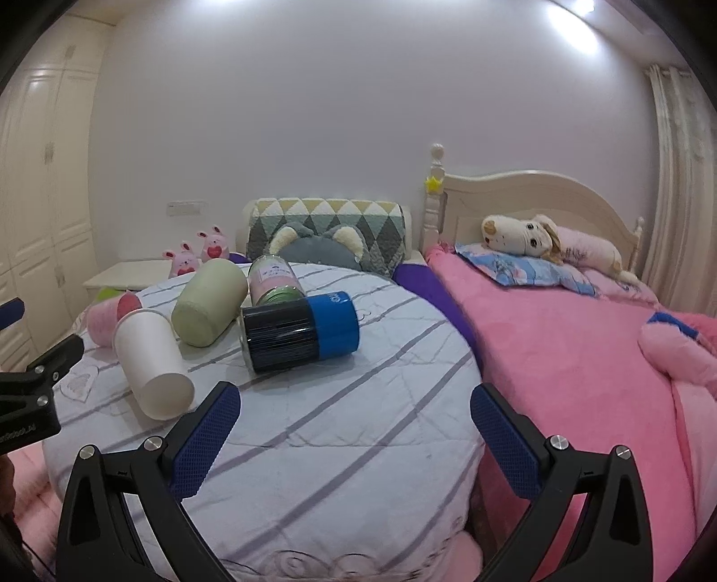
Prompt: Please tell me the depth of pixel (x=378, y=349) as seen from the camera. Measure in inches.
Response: 11.6 in

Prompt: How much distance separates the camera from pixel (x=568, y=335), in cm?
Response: 61.3 cm

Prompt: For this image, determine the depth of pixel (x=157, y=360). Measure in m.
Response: 0.172 m

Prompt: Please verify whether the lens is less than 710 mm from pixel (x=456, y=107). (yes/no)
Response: no

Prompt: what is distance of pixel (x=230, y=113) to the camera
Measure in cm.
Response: 100.4 cm

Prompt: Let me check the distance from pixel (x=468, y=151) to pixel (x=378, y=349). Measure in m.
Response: 1.219 m

